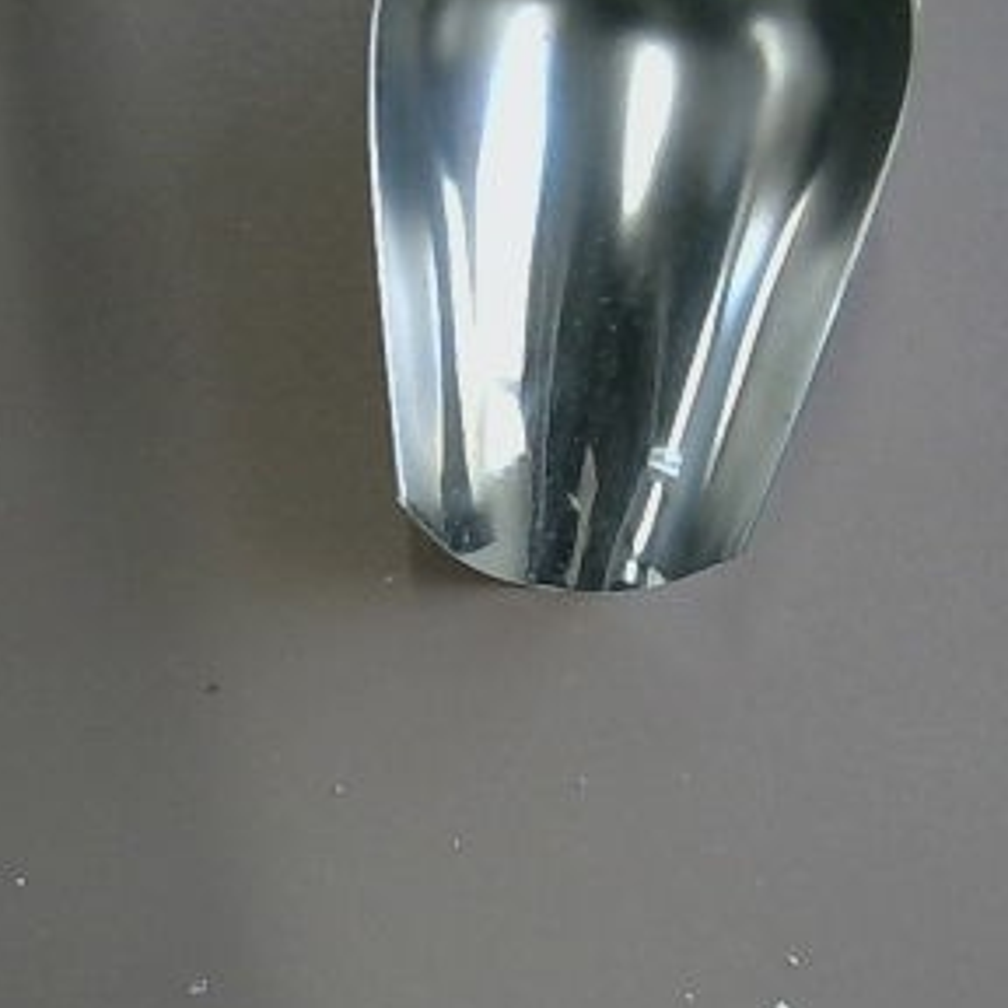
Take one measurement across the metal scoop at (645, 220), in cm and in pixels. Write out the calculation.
Actual span: about 8.8 cm
Edges: (379, 220), (866, 220)
Span in the image = 866 - 379 = 487 px
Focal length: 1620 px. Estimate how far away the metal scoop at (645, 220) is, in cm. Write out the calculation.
Depth = focal length * actual span / span in the image = 1620 * 8.8 / 487 = 29.3 cm
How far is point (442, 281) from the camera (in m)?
0.300
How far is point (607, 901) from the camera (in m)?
0.332
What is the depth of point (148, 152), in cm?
32.6
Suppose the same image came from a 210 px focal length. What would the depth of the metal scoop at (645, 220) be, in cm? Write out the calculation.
Depth = focal length * actual span / span in the image = 210 * 8.8 / 487 = 3.8 cm
